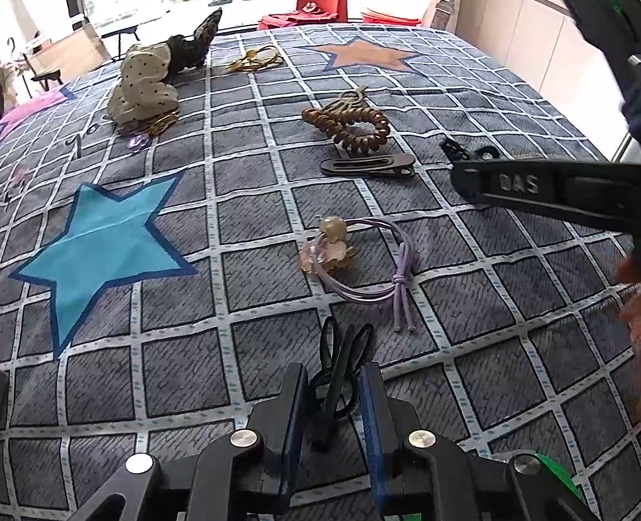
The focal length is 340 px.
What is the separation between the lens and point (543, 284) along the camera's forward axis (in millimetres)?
156

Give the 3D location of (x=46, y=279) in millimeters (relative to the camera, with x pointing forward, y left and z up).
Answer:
(155, 162, -7)

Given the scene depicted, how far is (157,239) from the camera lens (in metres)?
0.171

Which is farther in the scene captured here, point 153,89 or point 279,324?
point 153,89

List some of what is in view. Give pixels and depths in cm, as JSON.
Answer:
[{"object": "charm", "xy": [359, 261], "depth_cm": 16.2}, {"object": "grid cloth", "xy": [220, 216], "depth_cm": 18.1}]

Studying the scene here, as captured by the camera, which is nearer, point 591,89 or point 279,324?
point 279,324

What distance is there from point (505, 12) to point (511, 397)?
1928 mm

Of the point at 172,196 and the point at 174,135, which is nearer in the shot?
the point at 172,196

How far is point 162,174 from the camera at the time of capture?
0.678 ft

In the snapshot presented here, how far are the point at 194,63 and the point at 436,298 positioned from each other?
1.158 feet

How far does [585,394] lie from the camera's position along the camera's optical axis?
4.63 inches

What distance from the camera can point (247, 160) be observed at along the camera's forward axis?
211mm

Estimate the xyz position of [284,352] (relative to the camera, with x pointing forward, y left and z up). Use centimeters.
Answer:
(13.4, 1.5, -3.7)

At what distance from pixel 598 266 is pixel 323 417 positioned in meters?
0.190

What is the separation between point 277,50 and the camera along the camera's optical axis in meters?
0.347

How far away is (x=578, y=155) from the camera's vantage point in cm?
24.7

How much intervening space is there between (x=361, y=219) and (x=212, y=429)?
4.82 inches

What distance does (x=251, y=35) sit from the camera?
40.9cm
